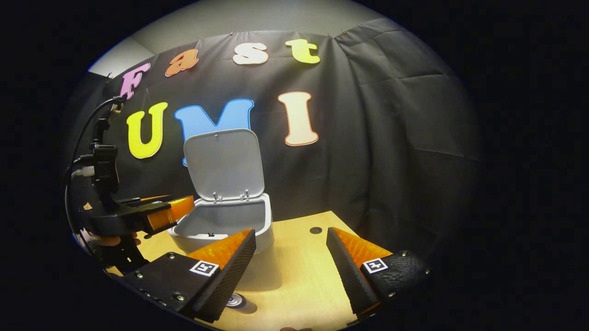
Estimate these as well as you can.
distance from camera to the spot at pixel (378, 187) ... 28 inches
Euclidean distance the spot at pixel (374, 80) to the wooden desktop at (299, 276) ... 40 inches
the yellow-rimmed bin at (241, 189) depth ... Can't see any yellow-rimmed bin
